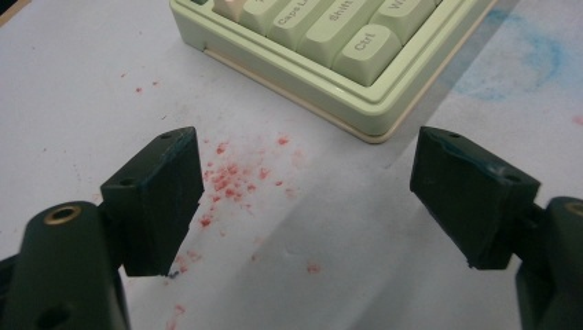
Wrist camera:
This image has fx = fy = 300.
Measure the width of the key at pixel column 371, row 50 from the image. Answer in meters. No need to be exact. 0.02 m
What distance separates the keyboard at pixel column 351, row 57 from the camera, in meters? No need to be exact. 0.11 m
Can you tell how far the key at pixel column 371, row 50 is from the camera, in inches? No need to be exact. 4 in
